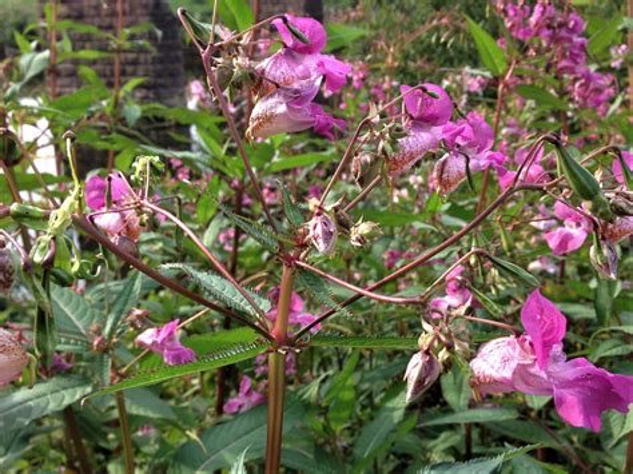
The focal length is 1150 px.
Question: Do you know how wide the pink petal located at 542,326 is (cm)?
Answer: around 1.2 cm

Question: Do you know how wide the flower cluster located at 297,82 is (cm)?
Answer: around 2.9 cm

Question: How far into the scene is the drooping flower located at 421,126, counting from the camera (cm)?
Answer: around 38.1 cm

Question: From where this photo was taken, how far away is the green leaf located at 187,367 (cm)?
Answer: around 33.5 cm

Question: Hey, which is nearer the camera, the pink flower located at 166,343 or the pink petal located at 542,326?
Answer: the pink petal

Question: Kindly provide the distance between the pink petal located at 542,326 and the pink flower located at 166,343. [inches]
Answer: around 7.2 in

